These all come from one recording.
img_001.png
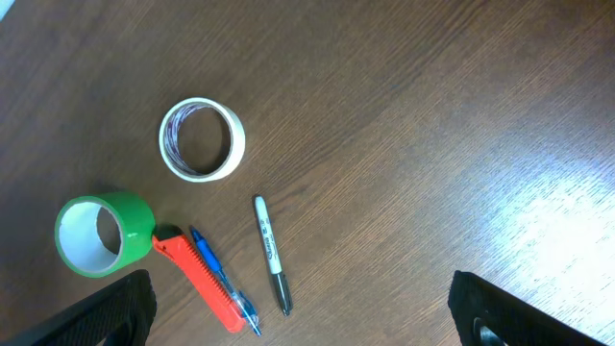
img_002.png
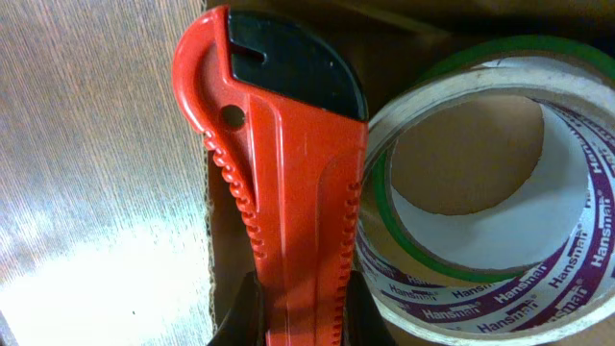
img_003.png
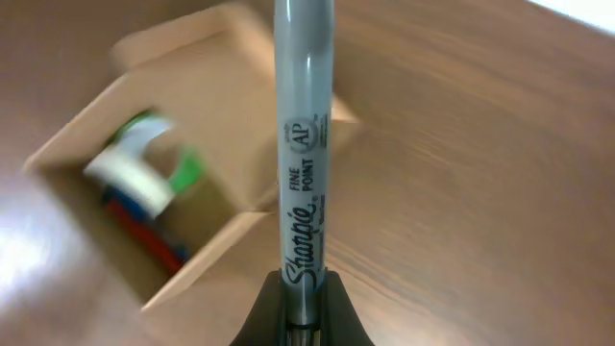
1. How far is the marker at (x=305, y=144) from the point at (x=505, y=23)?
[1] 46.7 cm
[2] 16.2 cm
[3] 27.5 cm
1
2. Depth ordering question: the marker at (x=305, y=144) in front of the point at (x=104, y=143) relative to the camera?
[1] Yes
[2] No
1
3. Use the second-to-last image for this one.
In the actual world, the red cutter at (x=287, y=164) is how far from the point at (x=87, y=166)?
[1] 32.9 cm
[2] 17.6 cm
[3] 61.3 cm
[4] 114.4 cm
2
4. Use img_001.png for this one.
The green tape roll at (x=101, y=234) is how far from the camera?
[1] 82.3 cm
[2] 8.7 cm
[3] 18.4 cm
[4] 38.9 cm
4
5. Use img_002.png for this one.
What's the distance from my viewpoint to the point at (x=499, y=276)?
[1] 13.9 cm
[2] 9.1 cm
1
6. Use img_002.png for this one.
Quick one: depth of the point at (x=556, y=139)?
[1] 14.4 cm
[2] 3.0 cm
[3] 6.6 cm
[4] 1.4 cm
1
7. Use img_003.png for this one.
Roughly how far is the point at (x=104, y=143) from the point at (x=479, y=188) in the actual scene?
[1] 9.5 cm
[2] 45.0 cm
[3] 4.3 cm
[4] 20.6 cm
2
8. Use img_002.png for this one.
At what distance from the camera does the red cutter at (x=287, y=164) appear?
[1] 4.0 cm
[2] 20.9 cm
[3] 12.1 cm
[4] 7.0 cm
4
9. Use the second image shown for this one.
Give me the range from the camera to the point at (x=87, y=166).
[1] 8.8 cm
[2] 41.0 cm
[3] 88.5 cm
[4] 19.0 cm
4
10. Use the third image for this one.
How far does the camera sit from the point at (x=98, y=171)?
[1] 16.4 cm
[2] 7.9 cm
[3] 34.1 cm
3
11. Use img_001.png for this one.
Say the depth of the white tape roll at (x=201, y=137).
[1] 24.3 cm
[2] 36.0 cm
2
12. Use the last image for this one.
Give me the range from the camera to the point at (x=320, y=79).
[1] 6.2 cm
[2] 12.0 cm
1
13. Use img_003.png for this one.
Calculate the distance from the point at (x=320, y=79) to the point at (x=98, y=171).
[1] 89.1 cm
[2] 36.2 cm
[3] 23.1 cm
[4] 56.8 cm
2
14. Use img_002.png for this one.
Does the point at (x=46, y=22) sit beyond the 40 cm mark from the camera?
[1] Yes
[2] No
2
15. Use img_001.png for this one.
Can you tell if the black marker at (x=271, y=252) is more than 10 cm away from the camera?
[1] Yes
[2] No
1
